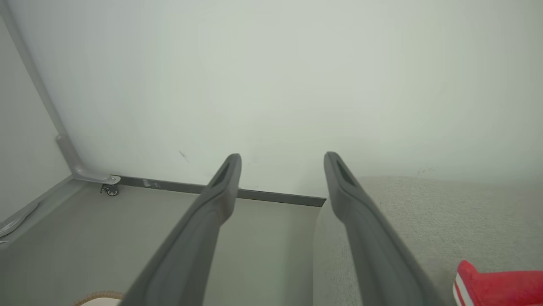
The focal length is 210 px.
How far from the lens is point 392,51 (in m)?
0.479

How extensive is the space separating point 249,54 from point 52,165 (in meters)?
0.823

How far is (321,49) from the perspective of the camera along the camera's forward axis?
1.655 feet

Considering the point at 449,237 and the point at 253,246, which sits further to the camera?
the point at 253,246

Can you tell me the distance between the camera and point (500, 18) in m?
0.405

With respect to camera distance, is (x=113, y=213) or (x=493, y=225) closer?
(x=493, y=225)

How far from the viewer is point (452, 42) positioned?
44.7 cm

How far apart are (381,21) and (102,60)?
763 mm

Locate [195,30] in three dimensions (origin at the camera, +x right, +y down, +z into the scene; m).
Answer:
(-0.196, -0.305, 0.529)

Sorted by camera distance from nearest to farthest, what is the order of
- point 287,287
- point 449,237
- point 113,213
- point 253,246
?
point 449,237 < point 287,287 < point 253,246 < point 113,213

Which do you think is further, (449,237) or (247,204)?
(247,204)

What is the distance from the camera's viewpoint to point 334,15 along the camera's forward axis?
1.514 ft

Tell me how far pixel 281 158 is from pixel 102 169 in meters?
0.747

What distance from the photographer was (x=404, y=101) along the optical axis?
1.758 feet

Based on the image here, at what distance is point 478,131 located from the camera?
544 mm

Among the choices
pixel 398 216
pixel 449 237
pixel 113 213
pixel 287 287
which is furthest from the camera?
pixel 113 213

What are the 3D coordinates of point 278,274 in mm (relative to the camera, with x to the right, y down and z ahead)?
(18, 343, 579)

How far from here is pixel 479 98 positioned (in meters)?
0.499

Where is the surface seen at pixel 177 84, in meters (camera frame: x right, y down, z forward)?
(-0.278, -0.195, 0.615)

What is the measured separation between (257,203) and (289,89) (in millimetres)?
443

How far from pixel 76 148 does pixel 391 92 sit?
111.5 centimetres

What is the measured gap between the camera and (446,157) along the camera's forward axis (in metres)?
0.601

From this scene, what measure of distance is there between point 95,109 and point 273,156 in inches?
24.95
